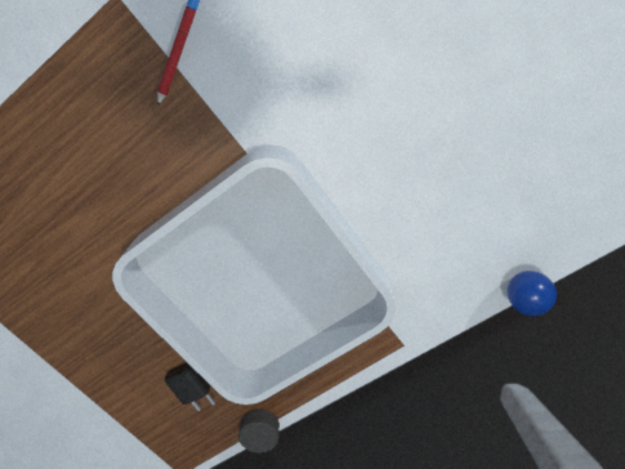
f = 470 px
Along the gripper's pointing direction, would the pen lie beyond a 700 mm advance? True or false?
False
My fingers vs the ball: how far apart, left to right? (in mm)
Right: 232 mm
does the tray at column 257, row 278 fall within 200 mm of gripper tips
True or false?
False
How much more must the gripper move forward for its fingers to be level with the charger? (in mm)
~324 mm
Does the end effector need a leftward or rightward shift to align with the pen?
Left
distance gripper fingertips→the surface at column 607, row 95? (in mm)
~437 mm
